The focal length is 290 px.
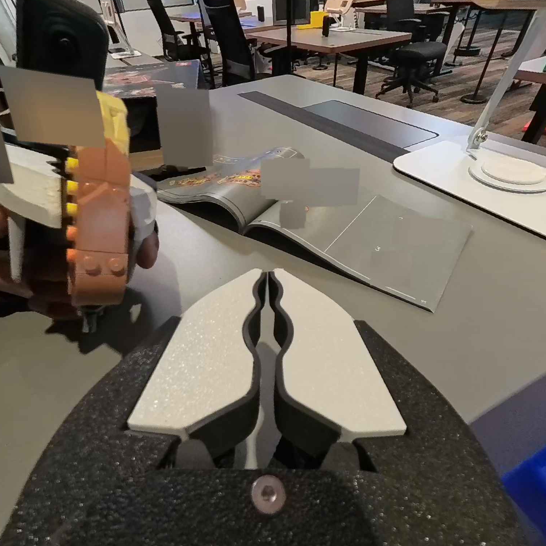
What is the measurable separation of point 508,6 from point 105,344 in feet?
1.71

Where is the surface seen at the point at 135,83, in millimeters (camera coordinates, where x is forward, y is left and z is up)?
(486, 222, 302)

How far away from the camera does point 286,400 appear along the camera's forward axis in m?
0.07

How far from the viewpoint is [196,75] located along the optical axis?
505mm

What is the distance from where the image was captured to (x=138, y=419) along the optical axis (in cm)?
6.3

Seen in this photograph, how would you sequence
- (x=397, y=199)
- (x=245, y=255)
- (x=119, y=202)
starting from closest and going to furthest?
1. (x=119, y=202)
2. (x=245, y=255)
3. (x=397, y=199)

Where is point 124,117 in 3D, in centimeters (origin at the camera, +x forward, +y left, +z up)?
(11.1, 5.5, 5.6)

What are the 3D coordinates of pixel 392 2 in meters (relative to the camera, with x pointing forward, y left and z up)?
(2.995, -1.145, 2.571)

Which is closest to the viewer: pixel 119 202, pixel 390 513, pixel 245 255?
pixel 390 513

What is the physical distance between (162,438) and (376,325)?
183 mm

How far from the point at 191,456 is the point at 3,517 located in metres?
0.17

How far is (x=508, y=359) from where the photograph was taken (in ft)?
0.62

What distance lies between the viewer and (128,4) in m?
5.21

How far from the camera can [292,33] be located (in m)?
2.58

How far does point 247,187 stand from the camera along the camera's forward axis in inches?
12.13

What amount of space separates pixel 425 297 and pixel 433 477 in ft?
0.64

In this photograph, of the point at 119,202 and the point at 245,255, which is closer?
the point at 119,202

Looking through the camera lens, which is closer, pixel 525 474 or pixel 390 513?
pixel 390 513

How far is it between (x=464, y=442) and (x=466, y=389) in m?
0.14

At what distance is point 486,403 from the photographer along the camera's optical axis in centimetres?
16.9

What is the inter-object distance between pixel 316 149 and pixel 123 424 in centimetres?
45.6

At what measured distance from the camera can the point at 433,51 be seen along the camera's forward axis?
117.61 inches

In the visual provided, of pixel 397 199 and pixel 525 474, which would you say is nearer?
pixel 525 474
